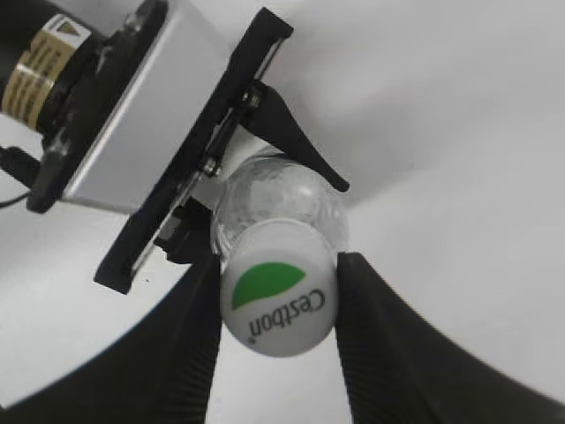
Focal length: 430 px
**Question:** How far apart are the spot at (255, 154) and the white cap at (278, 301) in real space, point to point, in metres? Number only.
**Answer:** 0.18

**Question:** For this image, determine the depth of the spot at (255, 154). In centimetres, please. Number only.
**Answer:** 28

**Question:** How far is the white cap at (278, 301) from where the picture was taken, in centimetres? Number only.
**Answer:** 11

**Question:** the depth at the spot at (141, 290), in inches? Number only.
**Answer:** 11

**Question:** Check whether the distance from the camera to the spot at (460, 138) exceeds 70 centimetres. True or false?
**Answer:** false

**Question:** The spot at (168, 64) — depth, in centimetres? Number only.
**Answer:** 13

